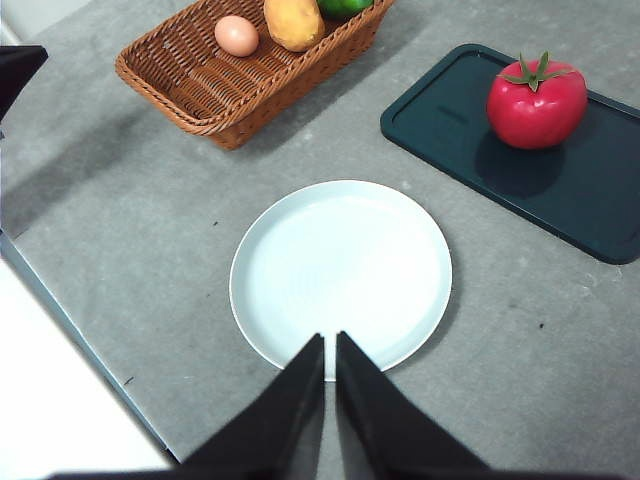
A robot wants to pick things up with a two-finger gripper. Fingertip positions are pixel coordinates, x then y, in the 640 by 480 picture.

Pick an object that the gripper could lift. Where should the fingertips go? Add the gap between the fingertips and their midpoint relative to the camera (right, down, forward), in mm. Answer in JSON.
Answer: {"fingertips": [[482, 97], [589, 116]], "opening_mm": 90, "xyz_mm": [182, -117, 401]}

